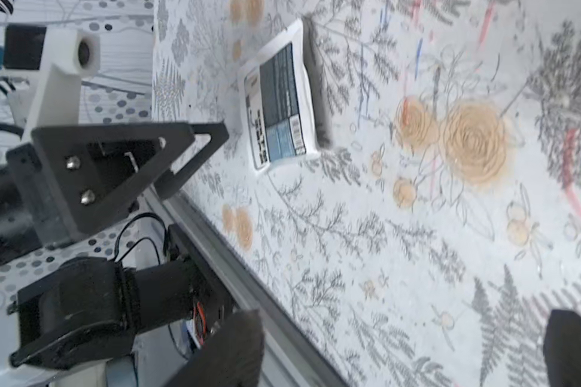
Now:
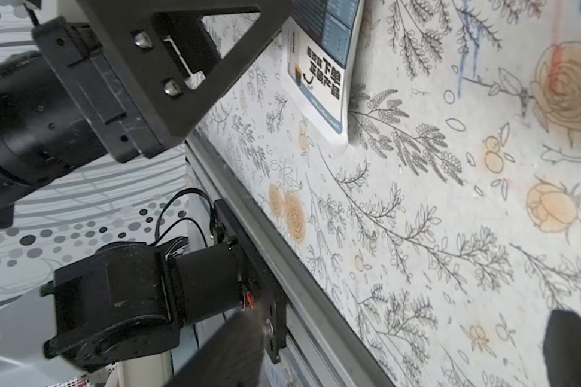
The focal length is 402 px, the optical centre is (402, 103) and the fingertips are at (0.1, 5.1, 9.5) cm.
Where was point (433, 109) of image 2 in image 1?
[344, 136]
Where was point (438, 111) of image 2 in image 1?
[346, 137]
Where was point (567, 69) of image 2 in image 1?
[410, 111]
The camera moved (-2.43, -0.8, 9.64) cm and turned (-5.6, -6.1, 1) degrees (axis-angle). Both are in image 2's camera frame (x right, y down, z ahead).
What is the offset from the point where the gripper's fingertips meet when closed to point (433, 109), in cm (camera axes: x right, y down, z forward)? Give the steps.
In image 1: (344, 136)
Lens distortion: small
Without the rotation = (344, 136) rotated by (5.6, 6.1, -1) degrees = (388, 97)
Disparity in x = 388 - 433 = -45 px
Pixels from centre = 388 - 402 = -14 px
Depth = (focal length * move right - pixels from centre * move ahead) / disparity = (402 * (-2.43) - (-14) * 9.64) / (-45) = (-976.86 - (-134.96)) / (-45) = -841.9 / (-45) = 18.7 cm
Right of the camera = (x - centre x) * depth / focal length = (433 - 402) * 18.7 / 402 = 1.4 cm
Down from the camera = (y - centre y) * depth / focal length = (109 - 103) * 18.7 / 402 = 0.3 cm
From the fingertips = (right, down, depth) - fingertips = (1.4, 0.3, 18.7) - (0.1, 5.1, 9.5) = (1.3, -4.8, 9.2) cm
Would the fingertips close on that exact spot? no
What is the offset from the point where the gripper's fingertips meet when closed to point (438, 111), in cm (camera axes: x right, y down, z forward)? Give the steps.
In image 1: (346, 137)
Lens distortion: small
Without the rotation = (346, 137) rotated by (5.6, 6.1, -1) degrees = (390, 98)
Disparity in x = 390 - 438 = -48 px
Pixels from centre = 390 - 402 = -12 px
Depth = (focal length * move right - pixels from centre * move ahead) / disparity = (402 * (-2.43) - (-12) * 9.64) / (-48) = (-976.86 - (-115.68)) / (-48) = -861.18 / (-48) = 17.9 cm
Right of the camera = (x - centre x) * depth / focal length = (438 - 402) * 17.9 / 402 = 1.6 cm
Down from the camera = (y - centre y) * depth / focal length = (111 - 103) * 17.9 / 402 = 0.4 cm
From the fingertips = (right, down, depth) - fingertips = (1.6, 0.4, 17.9) - (0.1, 5.1, 9.5) = (1.5, -4.7, 8.4) cm
Would the fingertips close on that exact spot? no
